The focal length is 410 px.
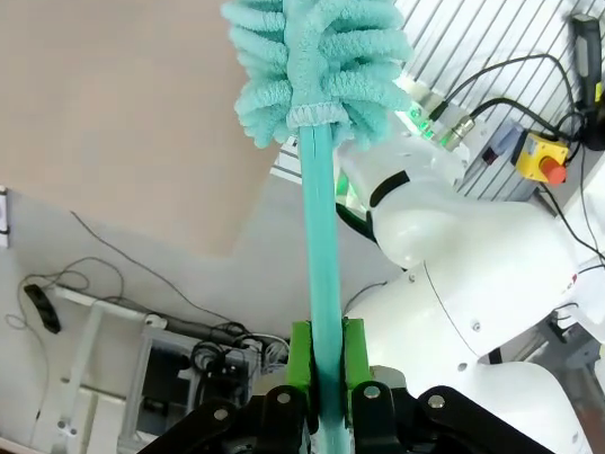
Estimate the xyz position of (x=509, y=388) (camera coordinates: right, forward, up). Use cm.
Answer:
(18.3, 31.0, -14.2)

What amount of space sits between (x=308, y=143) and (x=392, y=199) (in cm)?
34.7

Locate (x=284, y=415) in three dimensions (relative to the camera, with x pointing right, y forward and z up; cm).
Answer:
(-0.5, 9.8, -4.8)

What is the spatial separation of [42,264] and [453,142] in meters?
1.886

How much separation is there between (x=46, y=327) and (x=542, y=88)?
95.63 inches

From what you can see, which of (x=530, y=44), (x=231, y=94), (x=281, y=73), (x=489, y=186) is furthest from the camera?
(x=489, y=186)

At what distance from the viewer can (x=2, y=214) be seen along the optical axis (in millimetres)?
1488

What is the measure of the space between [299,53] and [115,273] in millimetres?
1872

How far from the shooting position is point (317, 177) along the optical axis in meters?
0.121

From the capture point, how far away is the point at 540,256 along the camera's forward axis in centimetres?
29.9

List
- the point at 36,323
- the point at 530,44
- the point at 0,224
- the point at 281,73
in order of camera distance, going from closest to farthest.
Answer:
the point at 281,73 → the point at 530,44 → the point at 0,224 → the point at 36,323

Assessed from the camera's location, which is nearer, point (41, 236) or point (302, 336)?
point (302, 336)

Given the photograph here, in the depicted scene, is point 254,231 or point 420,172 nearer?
point 420,172

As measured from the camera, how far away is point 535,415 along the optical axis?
0.932ft

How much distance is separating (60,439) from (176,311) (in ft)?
2.777

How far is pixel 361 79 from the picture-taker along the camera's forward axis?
0.374 ft

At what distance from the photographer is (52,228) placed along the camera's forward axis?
5.191 feet

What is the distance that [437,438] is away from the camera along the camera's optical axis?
0.307ft

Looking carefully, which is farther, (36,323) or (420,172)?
(36,323)

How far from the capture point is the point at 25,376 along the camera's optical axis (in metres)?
2.274

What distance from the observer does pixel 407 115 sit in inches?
22.68

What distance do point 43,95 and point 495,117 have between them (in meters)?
0.669

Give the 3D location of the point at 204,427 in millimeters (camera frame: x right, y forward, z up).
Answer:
(-25, 95, -52)
